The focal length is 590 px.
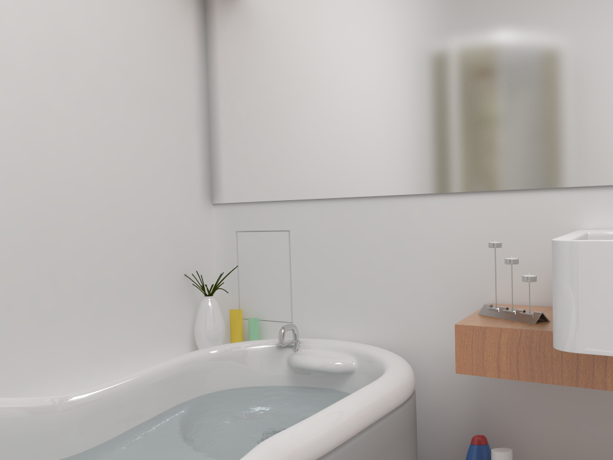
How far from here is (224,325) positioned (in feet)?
6.93

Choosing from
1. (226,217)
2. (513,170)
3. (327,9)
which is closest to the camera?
(513,170)

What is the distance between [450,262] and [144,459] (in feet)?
3.38

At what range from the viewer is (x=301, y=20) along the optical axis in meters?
2.03

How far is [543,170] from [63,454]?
1.45m

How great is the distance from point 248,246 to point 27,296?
0.82 meters

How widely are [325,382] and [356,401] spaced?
1.89ft

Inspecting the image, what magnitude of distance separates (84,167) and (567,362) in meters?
1.41

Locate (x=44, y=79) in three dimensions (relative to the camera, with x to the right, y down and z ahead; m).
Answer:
(-0.73, -0.42, 1.64)

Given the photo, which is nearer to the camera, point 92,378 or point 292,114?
point 92,378

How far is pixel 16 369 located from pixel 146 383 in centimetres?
34

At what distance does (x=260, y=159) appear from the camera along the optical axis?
7.02 ft

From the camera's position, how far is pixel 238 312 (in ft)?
7.19

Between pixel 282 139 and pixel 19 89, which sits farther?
pixel 282 139

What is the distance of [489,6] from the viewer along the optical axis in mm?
1717

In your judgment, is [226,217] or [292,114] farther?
[226,217]

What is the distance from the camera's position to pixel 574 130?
63.6 inches

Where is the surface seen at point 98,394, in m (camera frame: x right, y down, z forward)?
(-0.52, 0.41, 1.47)

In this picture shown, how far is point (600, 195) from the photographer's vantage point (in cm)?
160

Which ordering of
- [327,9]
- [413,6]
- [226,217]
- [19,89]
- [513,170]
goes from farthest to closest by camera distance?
1. [226,217]
2. [327,9]
3. [413,6]
4. [513,170]
5. [19,89]

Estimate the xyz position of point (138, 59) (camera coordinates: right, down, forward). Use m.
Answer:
(-0.55, -0.56, 1.95)

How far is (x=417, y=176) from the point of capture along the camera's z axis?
1.84 m

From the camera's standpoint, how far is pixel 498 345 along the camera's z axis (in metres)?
1.39
